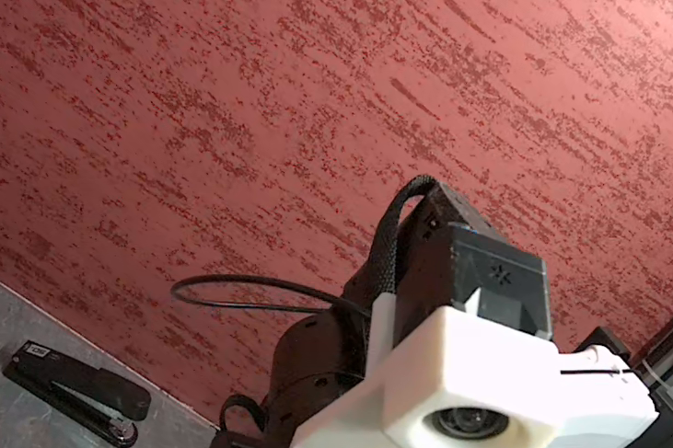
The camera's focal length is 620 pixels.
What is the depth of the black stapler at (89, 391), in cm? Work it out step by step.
Actual size ≈ 13.7 cm
Opposite edges: (20, 347), (133, 420)
Size in the image = √((133 - 20)² + (420 - 347)²) = 135 px
Depth = focal length · actual size / size in the image = 620 · 13.7 / 135 = 62.9 cm
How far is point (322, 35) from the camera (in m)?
0.636
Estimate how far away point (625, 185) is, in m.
0.659
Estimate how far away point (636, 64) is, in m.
0.610
